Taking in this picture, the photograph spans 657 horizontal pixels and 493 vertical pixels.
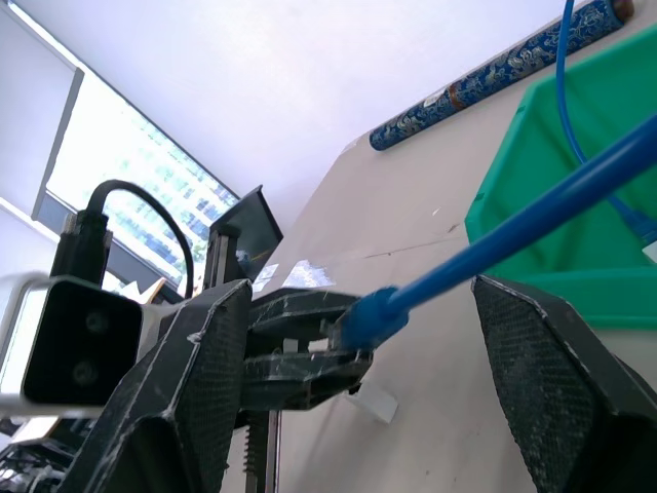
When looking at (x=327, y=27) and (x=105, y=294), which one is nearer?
(x=105, y=294)

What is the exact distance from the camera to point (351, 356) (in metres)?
0.12

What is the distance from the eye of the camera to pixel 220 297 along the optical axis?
82 mm

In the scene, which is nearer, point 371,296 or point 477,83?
point 371,296

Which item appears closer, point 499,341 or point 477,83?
point 499,341

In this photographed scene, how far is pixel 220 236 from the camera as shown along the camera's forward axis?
199mm

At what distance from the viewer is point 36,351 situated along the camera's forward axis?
12.4 centimetres

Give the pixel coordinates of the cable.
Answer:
(534, 211)

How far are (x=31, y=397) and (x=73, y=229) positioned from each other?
6.5 centimetres

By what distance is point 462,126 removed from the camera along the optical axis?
20.26 inches

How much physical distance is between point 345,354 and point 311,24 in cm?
89.2

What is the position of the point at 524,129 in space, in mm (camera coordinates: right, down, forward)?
(121, -71, 242)

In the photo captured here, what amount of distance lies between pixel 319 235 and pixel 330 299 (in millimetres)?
507

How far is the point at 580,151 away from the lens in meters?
0.24

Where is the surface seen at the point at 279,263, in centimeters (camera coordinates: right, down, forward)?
(-7.2, 2.7, 68.1)

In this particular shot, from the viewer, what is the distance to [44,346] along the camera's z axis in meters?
0.13

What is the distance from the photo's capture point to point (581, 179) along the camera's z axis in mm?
63

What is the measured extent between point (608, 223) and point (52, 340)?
0.28 meters
